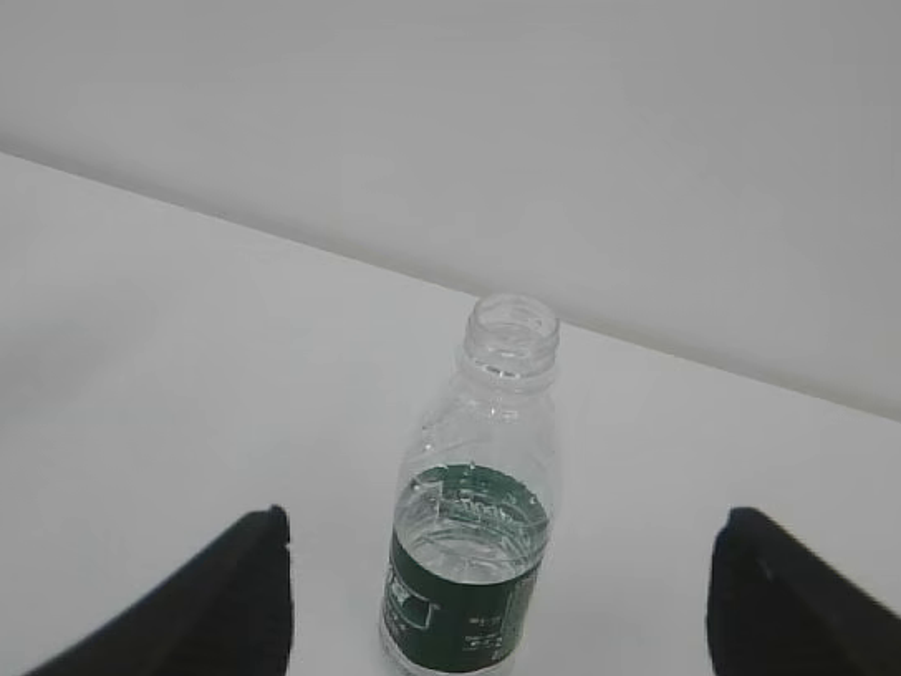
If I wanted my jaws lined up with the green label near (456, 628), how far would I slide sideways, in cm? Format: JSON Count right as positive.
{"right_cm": -1.3}
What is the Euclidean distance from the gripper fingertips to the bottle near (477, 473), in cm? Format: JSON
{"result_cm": 15.2}
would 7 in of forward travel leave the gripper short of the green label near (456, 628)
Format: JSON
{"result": false}
